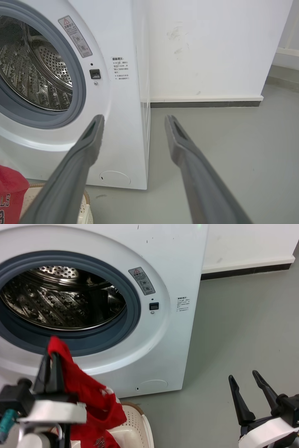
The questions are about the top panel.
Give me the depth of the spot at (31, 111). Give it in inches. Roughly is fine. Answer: Around 18 in
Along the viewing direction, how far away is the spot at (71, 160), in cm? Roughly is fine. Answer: Around 7 cm
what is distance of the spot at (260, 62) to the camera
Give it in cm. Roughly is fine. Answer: Around 87 cm
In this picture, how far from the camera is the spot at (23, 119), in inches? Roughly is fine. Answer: Around 17 in
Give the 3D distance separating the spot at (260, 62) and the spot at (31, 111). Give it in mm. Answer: Around 1098 mm
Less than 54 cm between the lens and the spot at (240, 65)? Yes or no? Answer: No
